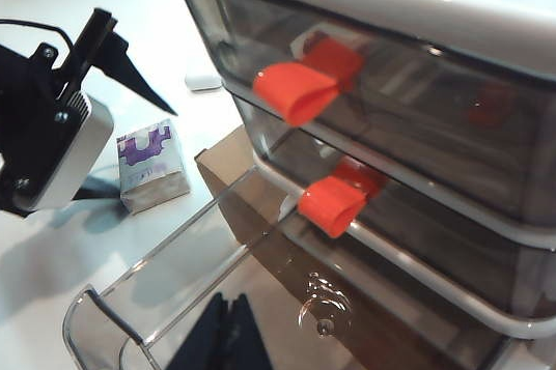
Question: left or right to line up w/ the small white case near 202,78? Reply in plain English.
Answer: The side of the gripper that the small white case near 202,78 is on is the left.

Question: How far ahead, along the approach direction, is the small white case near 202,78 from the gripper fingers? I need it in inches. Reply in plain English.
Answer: The approach depth from the fingertips to the small white case near 202,78 is about 15 inches.

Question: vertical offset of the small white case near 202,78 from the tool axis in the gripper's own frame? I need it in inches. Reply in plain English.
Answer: The TCP, moving up or down in the tool frame to center on the small white case near 202,78, needs to go 5 inches down.

